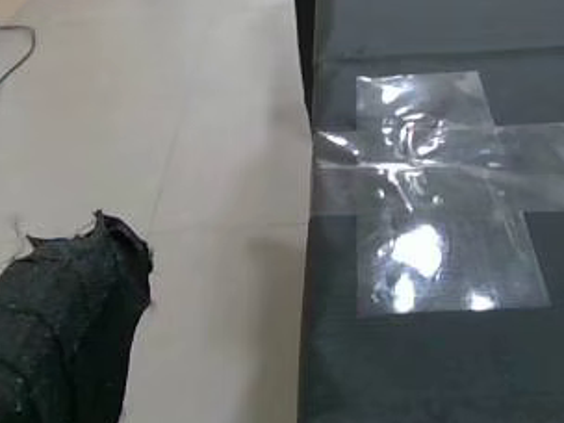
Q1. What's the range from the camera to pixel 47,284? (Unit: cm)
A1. Looks like 8.5 cm.

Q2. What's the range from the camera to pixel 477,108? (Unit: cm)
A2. Looks like 32.8 cm.

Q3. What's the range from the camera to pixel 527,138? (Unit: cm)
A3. Looks like 30.8 cm.

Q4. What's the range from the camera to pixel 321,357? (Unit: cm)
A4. Looks like 23.3 cm.

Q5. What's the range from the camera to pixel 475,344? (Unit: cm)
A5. Looks like 23.3 cm.

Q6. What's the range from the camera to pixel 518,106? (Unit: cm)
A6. Looks like 32.5 cm.

